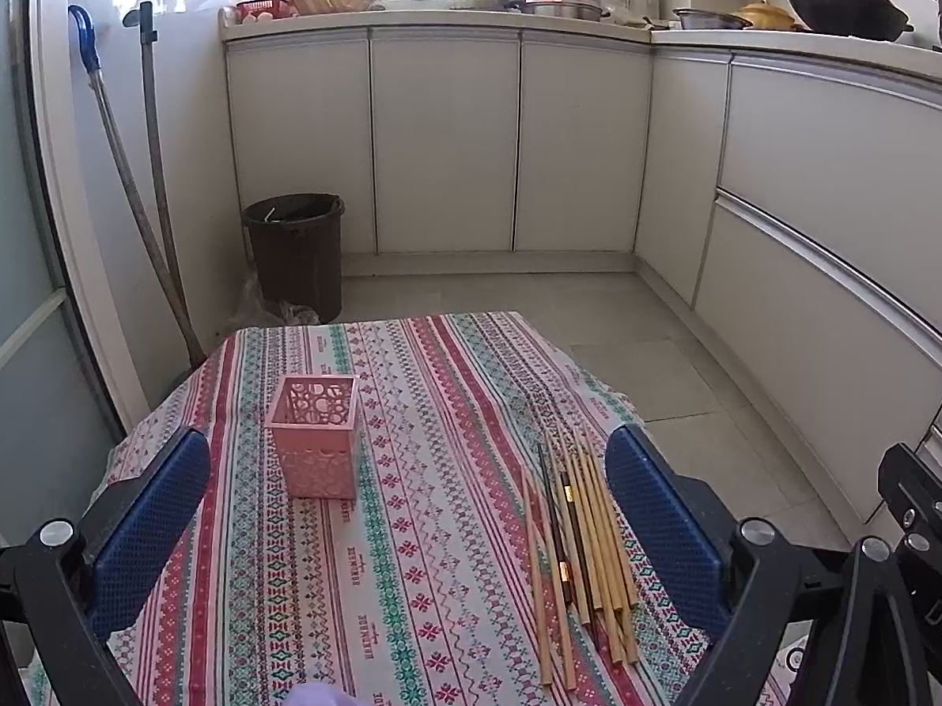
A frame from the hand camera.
Query: Considering only the image's vertical axis, to reach the pink lattice holder @ column 314, row 446, which way does the dark waste bin @ column 294, row 254 need to move? Answer in JSON.
Result: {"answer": "down"}
Query: Does the dark waste bin @ column 294, row 254 measure over 10 centimeters across? Answer in JSON.
Result: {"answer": true}
Query: Relative to the dark waste bin @ column 294, row 254, is the pink lattice holder @ column 314, row 446 closer to or farther from the camera? Answer in JSON.
Result: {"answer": "closer"}
